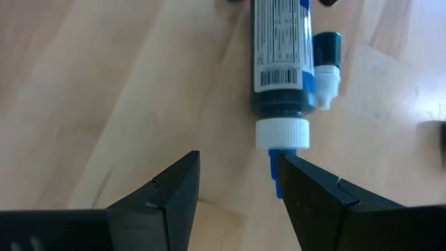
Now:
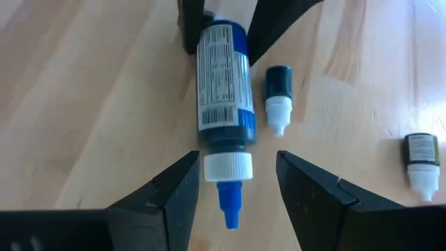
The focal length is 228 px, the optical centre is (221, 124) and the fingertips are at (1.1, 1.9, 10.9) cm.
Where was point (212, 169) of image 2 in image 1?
[266, 135]
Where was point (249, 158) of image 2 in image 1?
[306, 125]
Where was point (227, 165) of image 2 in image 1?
[283, 131]
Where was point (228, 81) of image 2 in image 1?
[293, 40]
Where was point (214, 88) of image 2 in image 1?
[277, 46]
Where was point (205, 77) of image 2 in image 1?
[266, 34]
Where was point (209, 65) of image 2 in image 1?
[271, 20]
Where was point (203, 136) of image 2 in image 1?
[258, 99]
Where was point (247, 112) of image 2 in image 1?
[310, 75]
